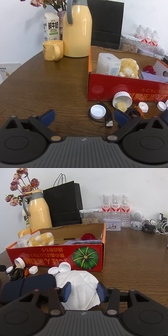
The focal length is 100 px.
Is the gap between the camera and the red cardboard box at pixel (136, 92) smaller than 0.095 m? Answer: No.
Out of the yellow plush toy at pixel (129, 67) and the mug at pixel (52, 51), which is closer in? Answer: It looks like the yellow plush toy is nearer.
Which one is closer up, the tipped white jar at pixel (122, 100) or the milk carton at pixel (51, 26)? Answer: That would be the tipped white jar.
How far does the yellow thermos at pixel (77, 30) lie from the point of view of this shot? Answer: Roughly 0.364 m.
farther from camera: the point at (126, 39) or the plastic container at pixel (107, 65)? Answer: It would be the point at (126, 39).
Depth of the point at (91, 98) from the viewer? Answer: It's roughly 0.211 m from the lens.
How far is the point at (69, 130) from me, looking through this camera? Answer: It's about 0.154 m away.
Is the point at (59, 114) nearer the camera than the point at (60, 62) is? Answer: Yes.
